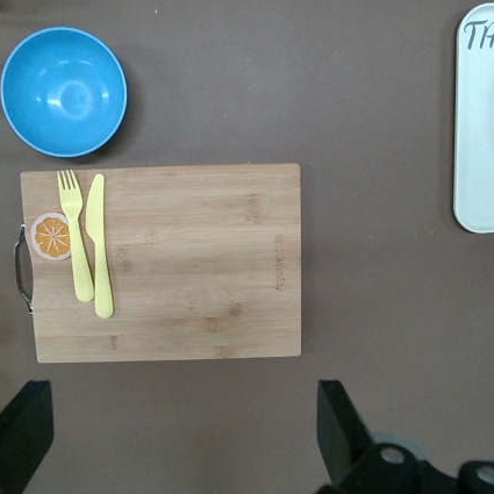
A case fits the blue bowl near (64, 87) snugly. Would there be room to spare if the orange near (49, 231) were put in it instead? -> yes
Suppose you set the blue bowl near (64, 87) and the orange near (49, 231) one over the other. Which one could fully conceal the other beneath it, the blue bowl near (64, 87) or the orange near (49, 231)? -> the blue bowl
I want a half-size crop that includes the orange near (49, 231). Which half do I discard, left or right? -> right
